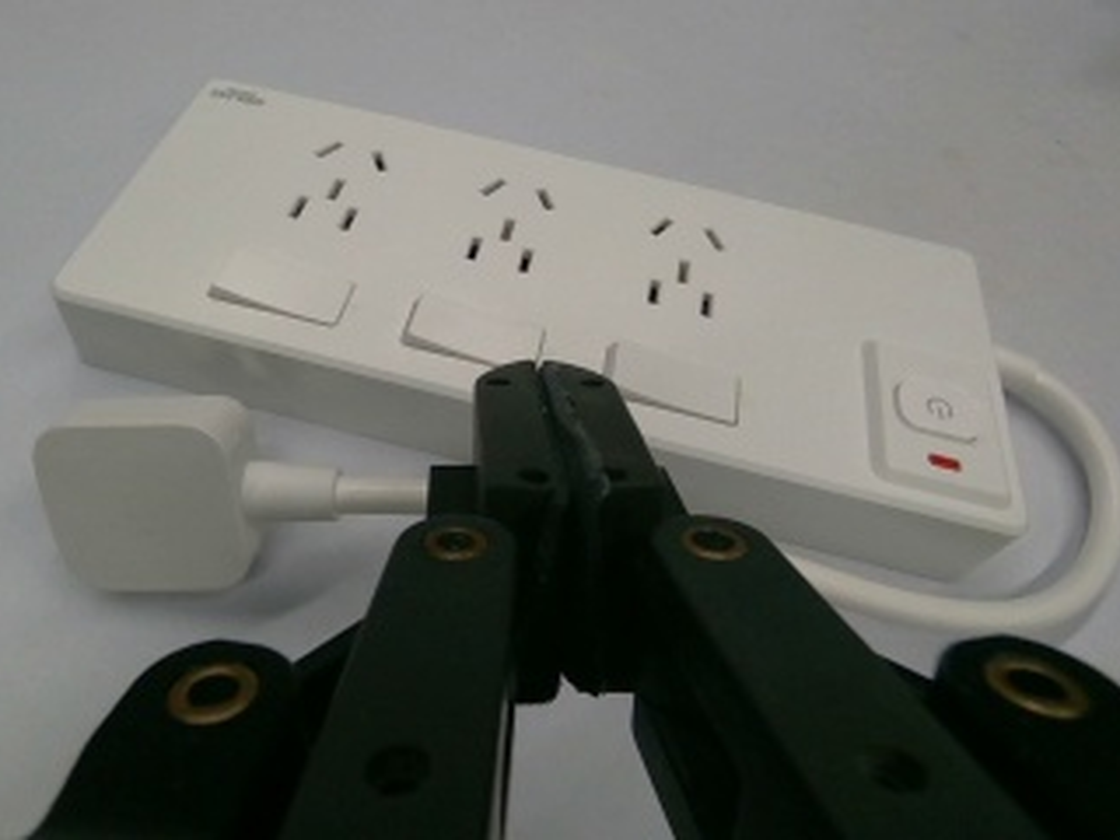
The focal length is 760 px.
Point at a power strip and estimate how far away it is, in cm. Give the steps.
Location: (341, 253)
Edges: (112, 206), (1005, 429)
Size in pixels = √((1005 - 112)² + (429 - 206)²) = 920 px
Actual size ≈ 20.7 cm
Distance = focal length · actual size / size in pixels = 760 · 20.7 / 920 = 17.1 cm
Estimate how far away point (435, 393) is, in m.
0.157
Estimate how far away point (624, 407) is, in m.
0.101
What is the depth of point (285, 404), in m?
0.173
